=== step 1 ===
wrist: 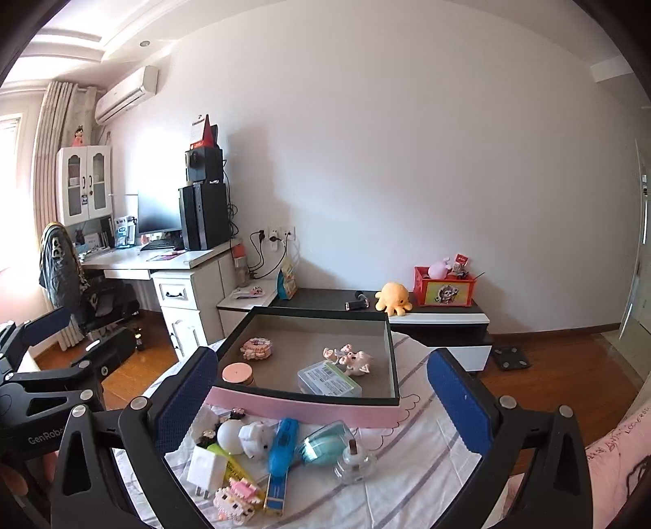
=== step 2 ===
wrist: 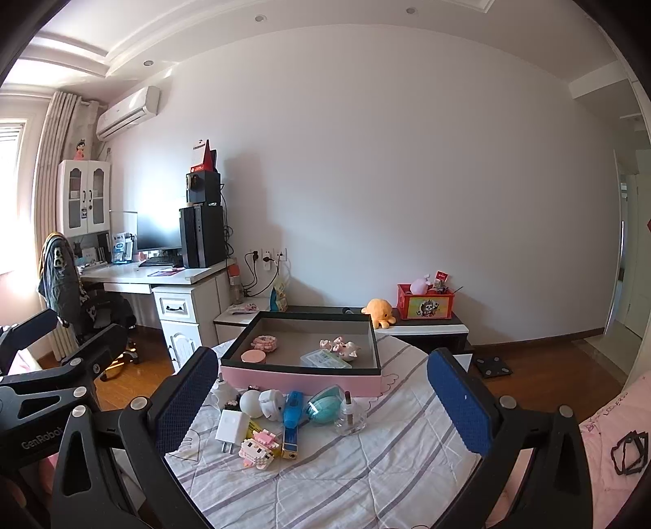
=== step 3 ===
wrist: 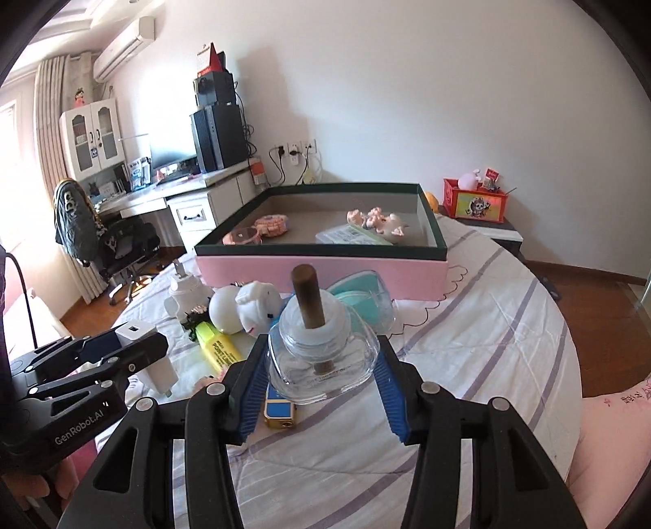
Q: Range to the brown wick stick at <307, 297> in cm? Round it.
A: 7
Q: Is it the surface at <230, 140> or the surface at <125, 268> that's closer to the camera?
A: surface at <230, 140>
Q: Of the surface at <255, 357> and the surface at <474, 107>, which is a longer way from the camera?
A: surface at <474, 107>
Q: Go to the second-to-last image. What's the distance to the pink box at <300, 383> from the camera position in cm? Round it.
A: 39
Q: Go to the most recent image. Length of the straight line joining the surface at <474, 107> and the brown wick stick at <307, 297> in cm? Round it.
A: 150
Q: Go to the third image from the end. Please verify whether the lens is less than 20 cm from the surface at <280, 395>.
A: no
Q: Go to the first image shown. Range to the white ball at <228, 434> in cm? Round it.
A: 24
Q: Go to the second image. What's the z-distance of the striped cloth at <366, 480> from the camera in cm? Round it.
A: 22
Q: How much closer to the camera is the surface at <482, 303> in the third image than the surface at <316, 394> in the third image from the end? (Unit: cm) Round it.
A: 10
